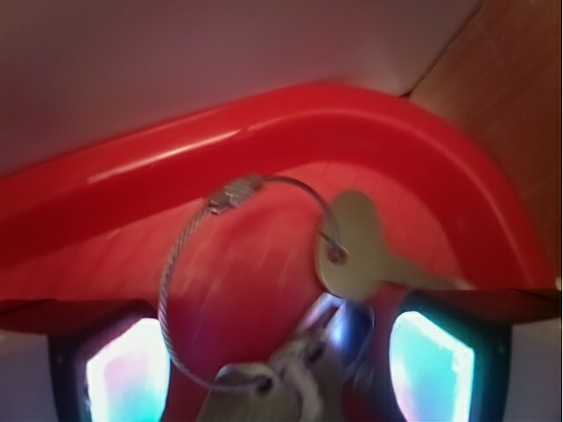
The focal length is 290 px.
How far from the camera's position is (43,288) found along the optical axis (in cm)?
8.5
